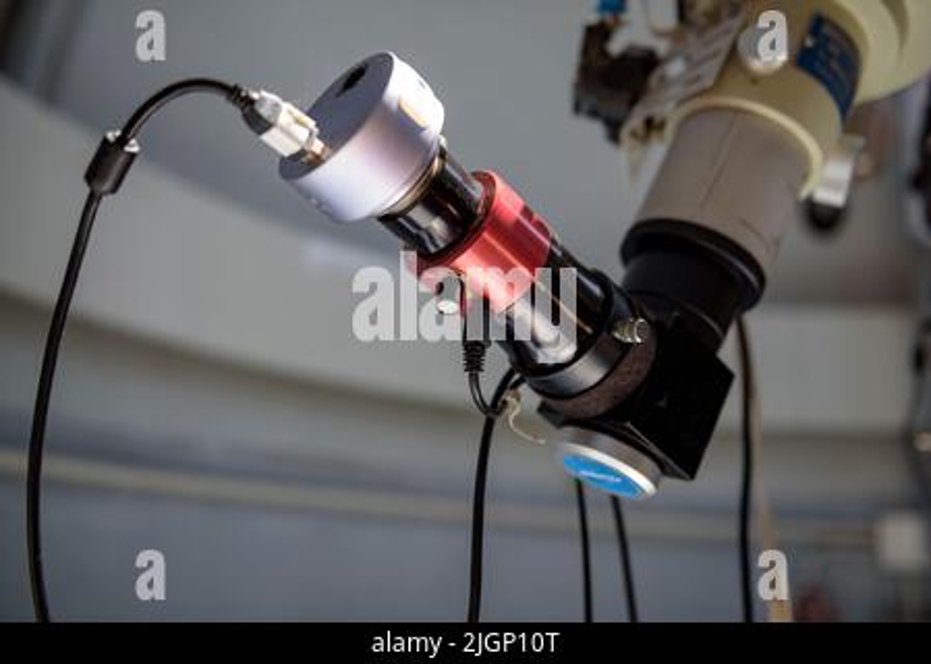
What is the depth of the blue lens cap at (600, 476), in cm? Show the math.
Opposite edges: (563, 461), (645, 494)
True span ~ 5.0 cm
Apparent span = sqrt((645 - 563)**2 + (494 - 461)**2) = 88 px
Focal length ~ 750 px
Distance = focal length * true span / apparent span = 750 * 5.0 / 88 = 42.6 cm
